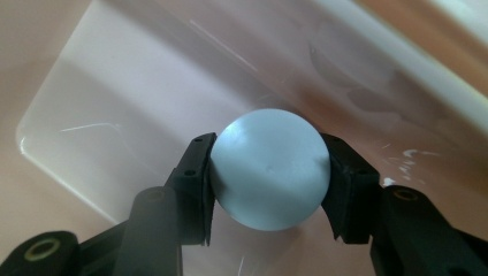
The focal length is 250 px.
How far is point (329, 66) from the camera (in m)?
0.156
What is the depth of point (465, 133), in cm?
15.6
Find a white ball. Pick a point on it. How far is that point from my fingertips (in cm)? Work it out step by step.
Where the fingertips would meet: pixel (263, 152), depth ≈ 11.2 cm
White ball: pixel (269, 165), depth ≈ 8.4 cm
Forward = object depth - fingertip depth = 8.4 - 11.2 = -2.8 cm
Right of the fingertips ≈ 0.0 cm
Down from the fingertips ≈ 0.3 cm
Straight-line distance = sqrt(forward^2 + right^2 + down^2) = sqrt((-2.8)^2 + 0.0^2 + 0.3^2) = 2.8 cm
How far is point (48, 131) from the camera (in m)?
0.172
